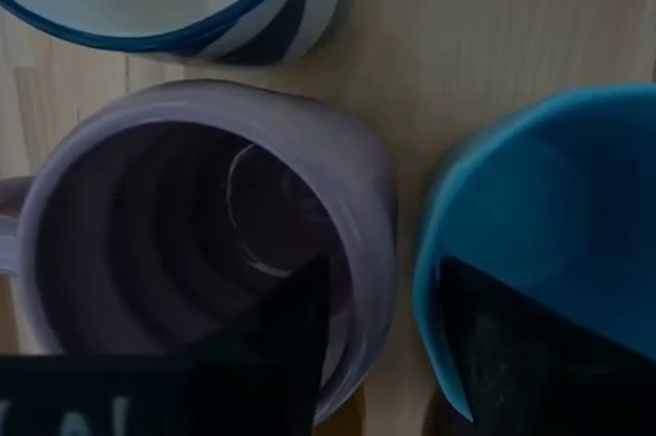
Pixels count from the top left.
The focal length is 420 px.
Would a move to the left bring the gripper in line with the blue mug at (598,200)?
Nope
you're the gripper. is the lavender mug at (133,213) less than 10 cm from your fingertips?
Yep
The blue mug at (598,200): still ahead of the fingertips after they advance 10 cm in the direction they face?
Nope
